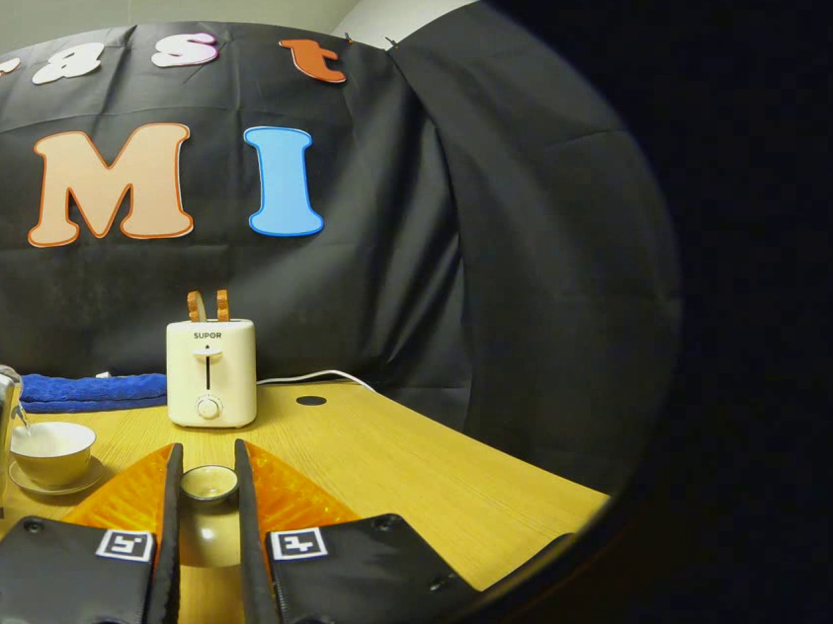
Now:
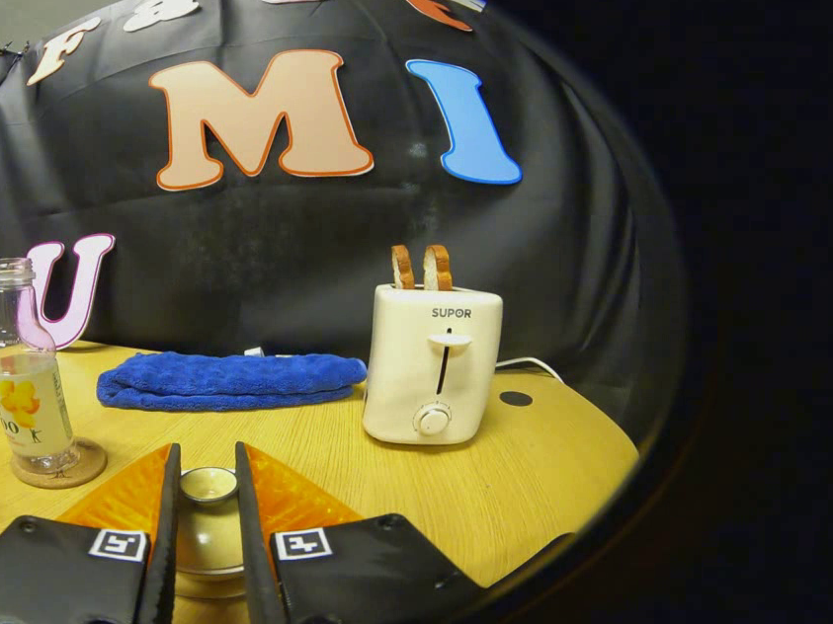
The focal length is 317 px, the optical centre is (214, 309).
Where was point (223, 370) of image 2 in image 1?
[75, 385]
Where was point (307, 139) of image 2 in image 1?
[144, 207]
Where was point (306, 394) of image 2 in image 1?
[134, 399]
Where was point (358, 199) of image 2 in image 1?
[179, 255]
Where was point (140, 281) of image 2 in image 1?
[12, 319]
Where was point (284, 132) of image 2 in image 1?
[127, 201]
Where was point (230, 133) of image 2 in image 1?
[87, 200]
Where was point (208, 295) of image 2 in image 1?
[64, 331]
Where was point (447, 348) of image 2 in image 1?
[207, 357]
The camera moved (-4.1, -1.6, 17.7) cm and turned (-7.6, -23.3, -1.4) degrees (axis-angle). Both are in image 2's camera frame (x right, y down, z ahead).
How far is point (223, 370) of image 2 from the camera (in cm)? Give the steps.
Same point in image 1: (75, 385)
Lens distortion: too large to triangulate
Depth by eye ≈ 44.4 cm
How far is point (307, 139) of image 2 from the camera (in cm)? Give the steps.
Same point in image 1: (144, 207)
Lens distortion: too large to triangulate
Depth by eye ≈ 46.1 cm
